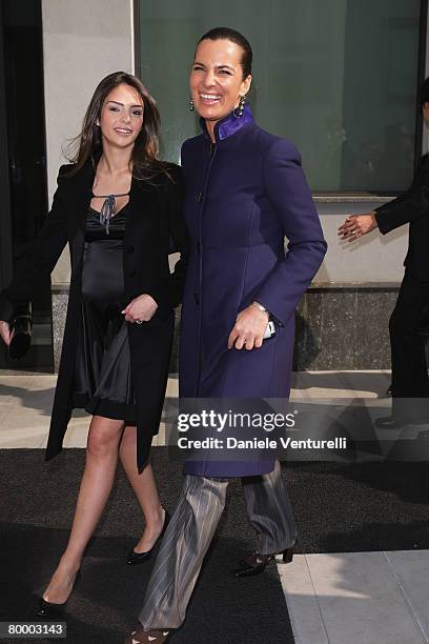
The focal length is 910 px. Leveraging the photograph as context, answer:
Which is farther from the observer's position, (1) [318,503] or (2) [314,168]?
(2) [314,168]

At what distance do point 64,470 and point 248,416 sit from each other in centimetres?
233

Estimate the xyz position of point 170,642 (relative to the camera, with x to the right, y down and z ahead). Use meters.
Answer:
(-0.16, 1.19, 3.40)

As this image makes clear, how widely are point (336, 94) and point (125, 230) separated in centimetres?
501

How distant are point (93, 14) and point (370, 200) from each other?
9.17 feet

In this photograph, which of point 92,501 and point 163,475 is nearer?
point 92,501

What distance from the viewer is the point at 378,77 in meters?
8.04

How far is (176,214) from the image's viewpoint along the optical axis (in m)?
3.54

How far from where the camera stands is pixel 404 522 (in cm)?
455

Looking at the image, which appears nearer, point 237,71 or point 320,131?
point 237,71

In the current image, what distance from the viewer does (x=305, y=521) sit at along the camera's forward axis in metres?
4.55

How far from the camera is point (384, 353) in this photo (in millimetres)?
7816

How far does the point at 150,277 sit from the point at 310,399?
356 centimetres

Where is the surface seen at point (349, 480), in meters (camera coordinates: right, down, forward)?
(0.76, 0.90, 5.16)

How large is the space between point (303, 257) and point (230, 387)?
53 cm

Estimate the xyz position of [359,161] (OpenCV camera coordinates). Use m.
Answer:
(1.29, -1.43, 8.15)

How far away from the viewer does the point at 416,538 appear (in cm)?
436

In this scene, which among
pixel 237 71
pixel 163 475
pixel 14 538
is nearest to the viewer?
pixel 237 71

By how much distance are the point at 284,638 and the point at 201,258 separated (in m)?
1.45

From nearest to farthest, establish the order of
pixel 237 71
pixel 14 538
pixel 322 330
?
pixel 237 71 → pixel 14 538 → pixel 322 330

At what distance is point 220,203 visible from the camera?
3.25m

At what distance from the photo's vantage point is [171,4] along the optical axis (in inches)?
307

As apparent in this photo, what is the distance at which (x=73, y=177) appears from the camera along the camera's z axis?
12.0ft
